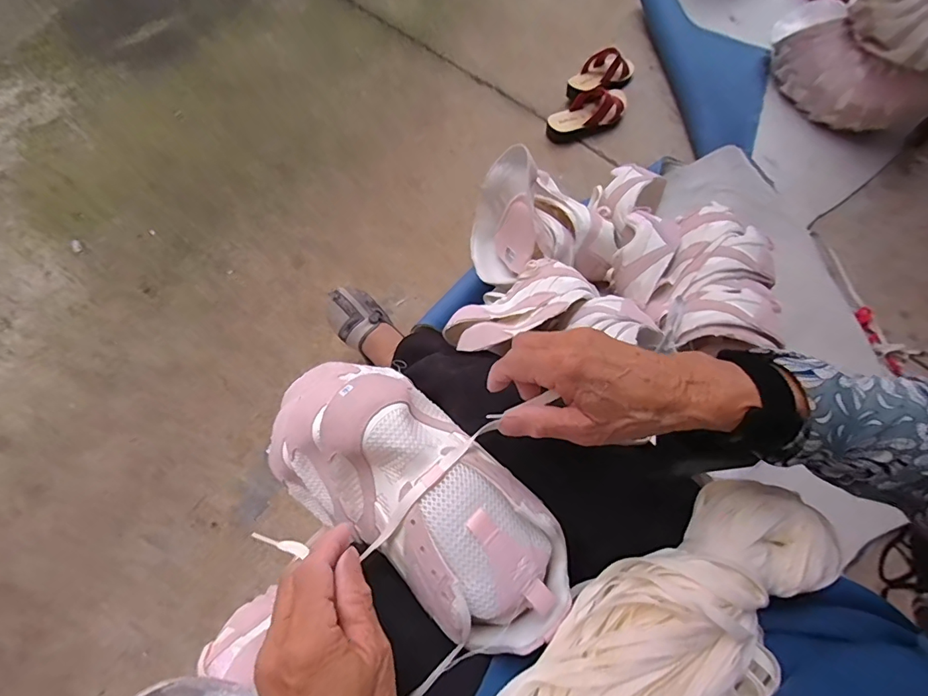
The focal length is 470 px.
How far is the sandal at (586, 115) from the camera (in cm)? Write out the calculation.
Endpoints: (546, 128), (626, 100)
True size: about 20.4 cm
Apparent size = sqrt((626 - 546)^2 + (128 - 100)^2) = 85 px
Distance = focal length * true size / apparent size = 470 * 20.4 / 85 = 112.8 cm
